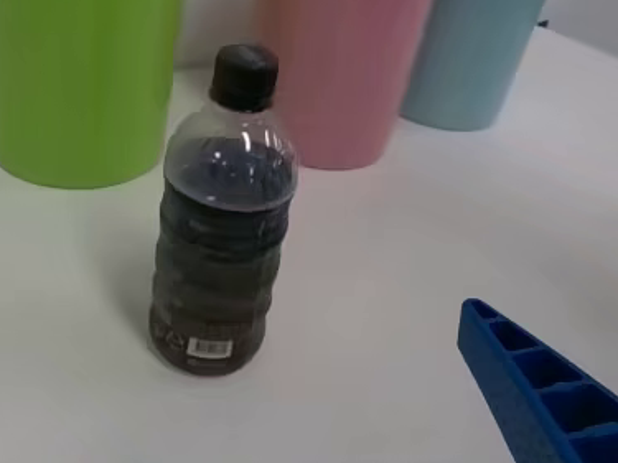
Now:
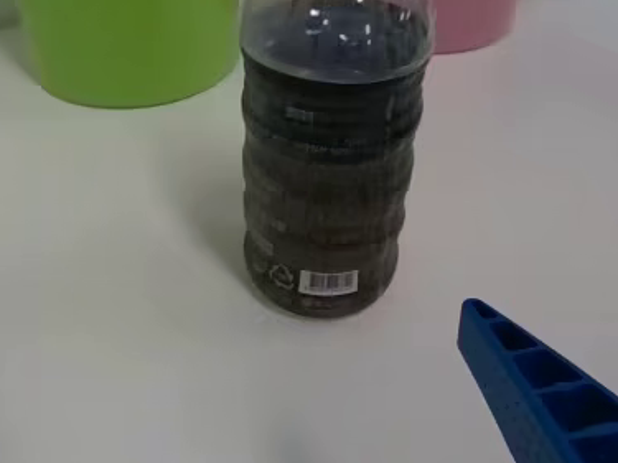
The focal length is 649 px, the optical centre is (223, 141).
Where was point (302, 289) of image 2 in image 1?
[189, 351]
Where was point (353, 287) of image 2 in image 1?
[227, 353]
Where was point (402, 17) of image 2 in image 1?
[274, 166]
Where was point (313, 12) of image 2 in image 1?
[216, 154]
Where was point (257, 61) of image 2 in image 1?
[173, 186]
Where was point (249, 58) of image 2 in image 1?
[168, 181]
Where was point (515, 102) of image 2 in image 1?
[376, 217]
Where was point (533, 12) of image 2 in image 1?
[406, 141]
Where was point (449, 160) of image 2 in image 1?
[317, 260]
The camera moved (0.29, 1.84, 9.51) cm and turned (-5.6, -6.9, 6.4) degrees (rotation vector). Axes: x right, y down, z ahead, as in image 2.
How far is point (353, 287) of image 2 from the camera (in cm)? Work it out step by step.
In image 1: (227, 353)
Lens distortion: small
Without the rotation = (227, 353) rotated by (5.6, 6.9, -6.4) degrees = (324, 281)
Disparity in x = 324 − 353 = -29 px
Pixels from centre = 324 − 223 = 101 px
Depth = (focal length × move right − pixels from centre × move ahead) ÷ disparity = (649 × 0.29 − 101 × 9.51) ÷ (-29) = (188.21 − 960.51) ÷ (-29) = -772.3 ÷ (-29) = 26.6 cm
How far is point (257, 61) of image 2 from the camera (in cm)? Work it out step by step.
In image 1: (173, 186)
Lens distortion: small
Without the rotation = (173, 186) rotated by (5.6, 6.9, -6.4) degrees = (253, 123)
Disparity in y = 123 − 61 = 62 px
Pixels from centre = 123 − 141 = -18 px
Depth = (focal length × move down − pixels from centre × move ahead) ÷ disparity = (649 × 1.84 − (-18) × 9.51) ÷ 62 = (1194.16 − (-171.18)) ÷ 62 = 1365.34 ÷ 62 = 22.0 cm
